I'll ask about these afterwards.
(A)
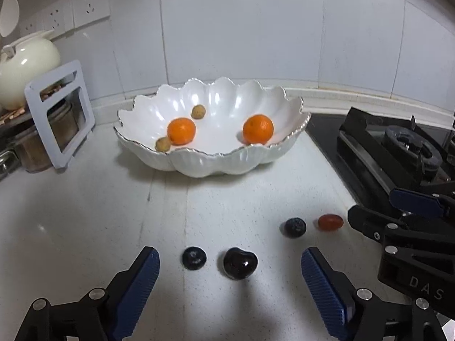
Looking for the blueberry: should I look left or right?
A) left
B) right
B
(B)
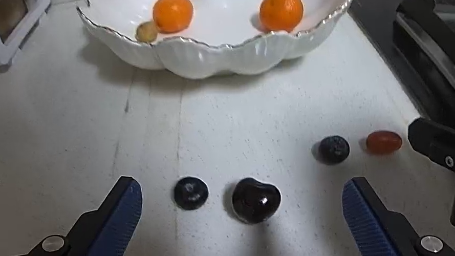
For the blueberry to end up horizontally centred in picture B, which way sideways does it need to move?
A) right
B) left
B
